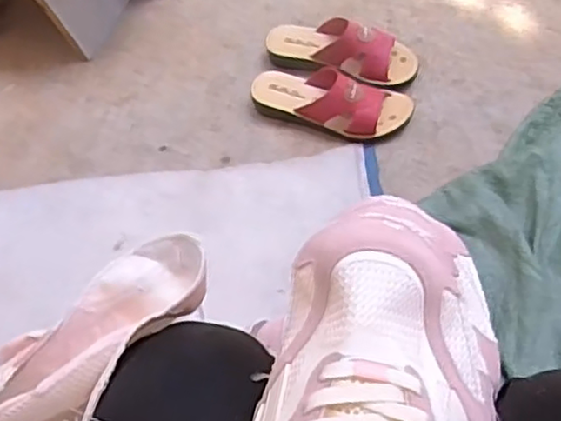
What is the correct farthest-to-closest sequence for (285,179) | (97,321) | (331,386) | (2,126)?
(2,126)
(285,179)
(97,321)
(331,386)

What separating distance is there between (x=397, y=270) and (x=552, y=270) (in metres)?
0.555

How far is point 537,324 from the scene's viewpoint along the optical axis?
0.772 m

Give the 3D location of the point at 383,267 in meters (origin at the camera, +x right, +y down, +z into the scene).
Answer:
(0.052, 0.029, 0.333)

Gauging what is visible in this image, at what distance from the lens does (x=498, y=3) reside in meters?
1.055

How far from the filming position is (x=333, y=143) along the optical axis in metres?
0.951

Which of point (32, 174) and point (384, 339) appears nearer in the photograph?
point (384, 339)

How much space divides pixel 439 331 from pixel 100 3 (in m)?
0.910

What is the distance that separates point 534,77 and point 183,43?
55.1 cm

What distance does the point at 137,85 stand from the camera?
3.393ft

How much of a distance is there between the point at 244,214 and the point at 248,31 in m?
0.357

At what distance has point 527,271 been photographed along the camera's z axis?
30.75 inches

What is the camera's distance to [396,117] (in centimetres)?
92.9

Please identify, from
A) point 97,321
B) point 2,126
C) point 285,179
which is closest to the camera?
point 97,321

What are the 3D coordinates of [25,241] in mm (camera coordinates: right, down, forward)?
(-343, 41, 890)

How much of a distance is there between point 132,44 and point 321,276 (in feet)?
2.760

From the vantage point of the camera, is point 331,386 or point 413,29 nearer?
point 331,386

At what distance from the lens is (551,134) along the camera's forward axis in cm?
90.5

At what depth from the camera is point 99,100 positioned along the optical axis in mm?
1022

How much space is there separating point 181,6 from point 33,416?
2.779ft

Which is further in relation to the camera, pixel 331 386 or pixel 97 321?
pixel 97 321

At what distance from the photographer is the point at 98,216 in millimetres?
906

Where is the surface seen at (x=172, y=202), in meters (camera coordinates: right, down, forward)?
(-0.148, -0.011, 0.903)
